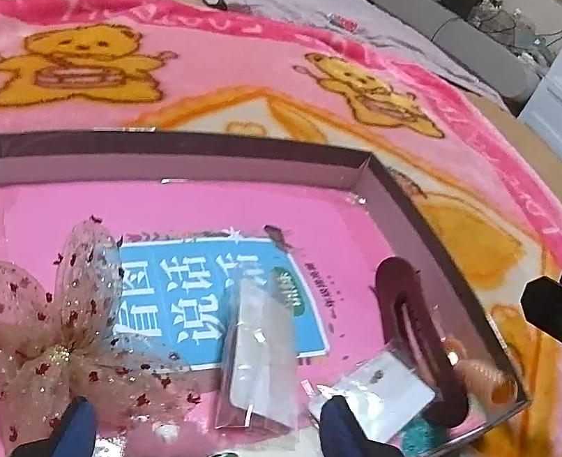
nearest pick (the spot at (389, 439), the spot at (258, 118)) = spot at (389, 439)
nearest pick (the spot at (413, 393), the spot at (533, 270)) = spot at (413, 393)
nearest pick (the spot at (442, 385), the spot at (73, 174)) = spot at (442, 385)
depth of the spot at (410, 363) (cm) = 23
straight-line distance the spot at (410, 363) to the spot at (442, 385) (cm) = 2
